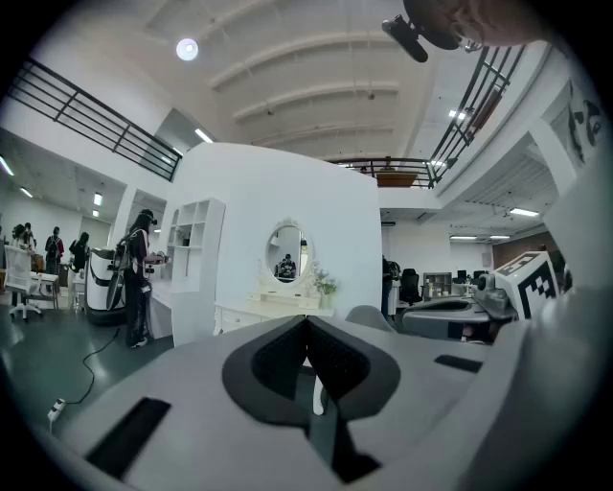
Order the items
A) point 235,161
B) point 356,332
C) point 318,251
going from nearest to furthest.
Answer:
point 356,332, point 318,251, point 235,161

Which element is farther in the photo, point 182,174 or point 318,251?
point 182,174

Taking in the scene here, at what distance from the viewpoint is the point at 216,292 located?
162.2 cm

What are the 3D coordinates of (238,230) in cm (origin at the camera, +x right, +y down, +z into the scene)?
(-79.5, -19.4, 164.4)

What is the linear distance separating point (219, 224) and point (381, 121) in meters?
5.390

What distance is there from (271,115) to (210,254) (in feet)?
15.996

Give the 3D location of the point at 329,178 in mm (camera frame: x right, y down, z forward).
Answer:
(254, -728, 1456)

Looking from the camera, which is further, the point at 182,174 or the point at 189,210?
the point at 182,174

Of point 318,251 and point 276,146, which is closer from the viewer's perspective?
point 318,251

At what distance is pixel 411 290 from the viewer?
9.534 feet

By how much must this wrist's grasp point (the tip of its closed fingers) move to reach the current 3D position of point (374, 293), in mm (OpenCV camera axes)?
(605, 368, 1079)

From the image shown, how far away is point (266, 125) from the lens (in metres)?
4.092

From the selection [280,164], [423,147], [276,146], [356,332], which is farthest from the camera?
[276,146]

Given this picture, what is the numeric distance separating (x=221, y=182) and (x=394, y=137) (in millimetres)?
5558

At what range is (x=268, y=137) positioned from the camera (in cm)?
461.6

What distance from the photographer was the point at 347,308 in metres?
1.216

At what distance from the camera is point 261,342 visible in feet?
0.216

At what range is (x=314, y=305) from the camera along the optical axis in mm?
1153

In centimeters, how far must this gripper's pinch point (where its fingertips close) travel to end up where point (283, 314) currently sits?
100.2

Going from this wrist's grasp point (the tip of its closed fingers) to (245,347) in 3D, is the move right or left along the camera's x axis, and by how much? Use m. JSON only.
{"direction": "left", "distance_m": 0.038}

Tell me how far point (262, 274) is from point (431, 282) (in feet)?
12.962

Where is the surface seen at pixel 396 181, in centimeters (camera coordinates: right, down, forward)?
(220.9, -158.5, 301.8)

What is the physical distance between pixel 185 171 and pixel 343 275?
3525 millimetres

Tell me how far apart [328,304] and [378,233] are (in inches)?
31.30

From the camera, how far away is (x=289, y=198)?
152.5 cm

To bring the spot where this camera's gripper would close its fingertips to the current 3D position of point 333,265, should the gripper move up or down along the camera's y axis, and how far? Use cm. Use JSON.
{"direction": "down", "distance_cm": 11.5}

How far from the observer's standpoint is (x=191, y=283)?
66.06 inches
